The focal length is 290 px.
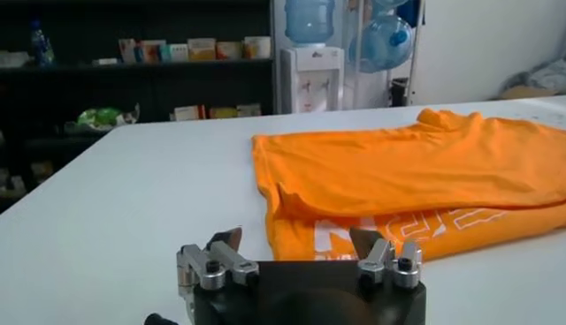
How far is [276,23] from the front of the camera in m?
1.74

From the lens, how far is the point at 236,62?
5.096 ft

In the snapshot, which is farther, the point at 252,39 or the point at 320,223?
the point at 252,39

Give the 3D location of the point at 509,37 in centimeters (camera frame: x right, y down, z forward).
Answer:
(158.4, -90.2, 203.2)

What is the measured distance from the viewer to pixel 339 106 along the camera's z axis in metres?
1.65

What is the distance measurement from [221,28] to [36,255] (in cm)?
171.2

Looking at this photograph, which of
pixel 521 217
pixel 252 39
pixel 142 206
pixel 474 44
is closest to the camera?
pixel 521 217

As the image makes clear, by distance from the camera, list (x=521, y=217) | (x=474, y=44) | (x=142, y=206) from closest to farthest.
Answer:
(x=521, y=217) → (x=142, y=206) → (x=474, y=44)

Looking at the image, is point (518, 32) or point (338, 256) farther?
point (518, 32)

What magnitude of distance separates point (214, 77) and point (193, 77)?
0.13 m

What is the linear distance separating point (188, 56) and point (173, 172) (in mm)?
1468

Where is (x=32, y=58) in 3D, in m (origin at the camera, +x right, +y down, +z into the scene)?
(-1.337, -0.561, 1.518)

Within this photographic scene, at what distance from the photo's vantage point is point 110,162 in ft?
1.46

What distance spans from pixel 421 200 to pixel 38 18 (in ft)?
6.96

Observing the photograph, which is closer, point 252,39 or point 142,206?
point 142,206

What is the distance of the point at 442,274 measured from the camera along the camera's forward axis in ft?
0.74

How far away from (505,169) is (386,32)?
1.36 metres

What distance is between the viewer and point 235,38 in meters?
1.75

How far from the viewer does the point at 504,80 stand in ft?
7.11

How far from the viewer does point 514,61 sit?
6.921 ft

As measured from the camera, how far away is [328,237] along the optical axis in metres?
0.27

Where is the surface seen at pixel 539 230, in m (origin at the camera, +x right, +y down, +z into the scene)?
(0.236, 0.061, 0.267)

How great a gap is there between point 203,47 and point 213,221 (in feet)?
5.23
